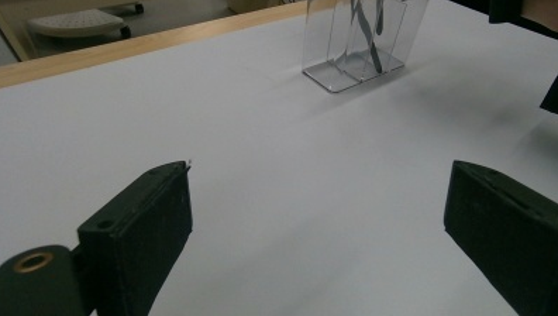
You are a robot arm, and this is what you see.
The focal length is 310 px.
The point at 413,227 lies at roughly 21.4 cm from the camera.
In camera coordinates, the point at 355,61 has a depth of 31.4 cm.
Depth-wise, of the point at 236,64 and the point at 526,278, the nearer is the point at 526,278.
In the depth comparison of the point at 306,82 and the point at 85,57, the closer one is the point at 306,82.
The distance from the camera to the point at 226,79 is 34.0 cm.
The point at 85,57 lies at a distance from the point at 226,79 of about 20.9 cm.
